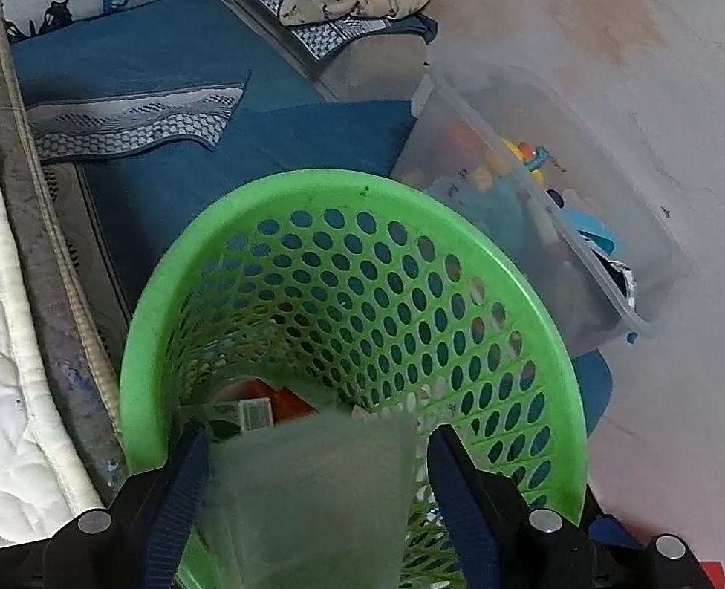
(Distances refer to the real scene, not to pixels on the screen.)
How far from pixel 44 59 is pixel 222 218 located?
0.808 meters

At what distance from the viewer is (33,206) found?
19.3 cm

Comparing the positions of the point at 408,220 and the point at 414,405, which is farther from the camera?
the point at 414,405

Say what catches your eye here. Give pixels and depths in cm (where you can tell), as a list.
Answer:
- green basket [354, 200]: 27.5 cm
- clear plastic container [310, 526]

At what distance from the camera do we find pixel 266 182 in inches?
9.15

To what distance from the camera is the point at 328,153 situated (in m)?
0.745

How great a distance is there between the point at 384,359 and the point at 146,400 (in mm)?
260

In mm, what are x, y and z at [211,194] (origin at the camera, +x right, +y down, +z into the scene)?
(-208, -142, 605)

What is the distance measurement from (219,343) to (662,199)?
2.388ft

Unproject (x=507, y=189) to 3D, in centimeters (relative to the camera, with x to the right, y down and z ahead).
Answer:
(17.9, -13.0, 53.4)

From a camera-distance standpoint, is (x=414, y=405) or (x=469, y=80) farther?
(x=469, y=80)

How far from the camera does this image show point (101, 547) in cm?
6.1

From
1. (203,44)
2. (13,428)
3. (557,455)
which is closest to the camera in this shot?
(13,428)

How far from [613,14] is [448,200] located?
18.41 inches

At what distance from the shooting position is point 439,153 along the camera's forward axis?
59.7cm

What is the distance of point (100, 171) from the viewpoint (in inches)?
21.82

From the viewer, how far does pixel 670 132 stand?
597 millimetres

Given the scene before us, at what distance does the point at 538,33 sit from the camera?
69.8 cm
